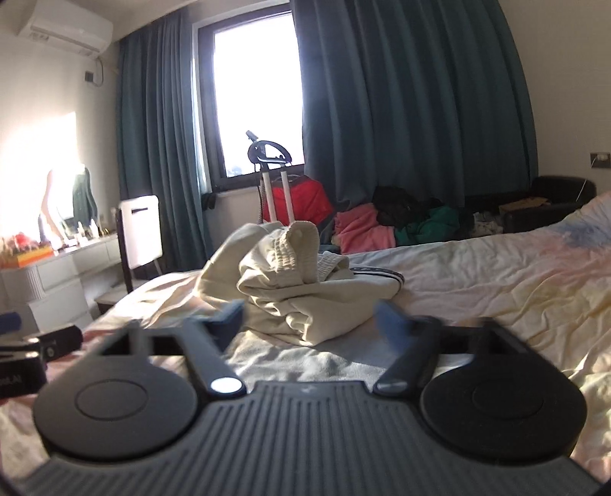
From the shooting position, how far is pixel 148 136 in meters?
1.830

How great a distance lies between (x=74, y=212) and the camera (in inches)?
55.80

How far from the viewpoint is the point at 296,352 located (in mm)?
414

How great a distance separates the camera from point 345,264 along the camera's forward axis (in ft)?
2.055

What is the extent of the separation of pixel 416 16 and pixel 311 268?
1.990 meters

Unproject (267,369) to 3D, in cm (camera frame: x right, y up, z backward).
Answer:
(-6.4, -18.7, -37.3)

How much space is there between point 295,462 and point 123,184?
2.467 metres

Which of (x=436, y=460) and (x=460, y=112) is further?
(x=460, y=112)

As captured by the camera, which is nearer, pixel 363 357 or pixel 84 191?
pixel 363 357

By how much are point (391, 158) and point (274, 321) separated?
59.17 inches

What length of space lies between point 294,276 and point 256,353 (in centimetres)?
14.6

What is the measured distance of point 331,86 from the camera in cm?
160.5

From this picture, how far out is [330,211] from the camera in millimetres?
1501

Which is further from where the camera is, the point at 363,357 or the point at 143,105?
the point at 143,105

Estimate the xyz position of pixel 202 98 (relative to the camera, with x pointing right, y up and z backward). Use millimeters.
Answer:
(-841, 1088, -1900)

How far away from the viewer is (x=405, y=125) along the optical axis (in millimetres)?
1633

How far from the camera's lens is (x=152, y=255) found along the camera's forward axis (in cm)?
149.3

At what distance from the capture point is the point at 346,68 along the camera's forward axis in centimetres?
159.1

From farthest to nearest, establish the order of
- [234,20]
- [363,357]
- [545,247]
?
1. [234,20]
2. [545,247]
3. [363,357]

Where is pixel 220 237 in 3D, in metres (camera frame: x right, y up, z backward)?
(-0.664, 0.012, -2.005)

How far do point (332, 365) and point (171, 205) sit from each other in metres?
1.887

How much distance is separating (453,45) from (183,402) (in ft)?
7.232

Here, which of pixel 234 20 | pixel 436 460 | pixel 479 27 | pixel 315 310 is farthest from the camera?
pixel 234 20
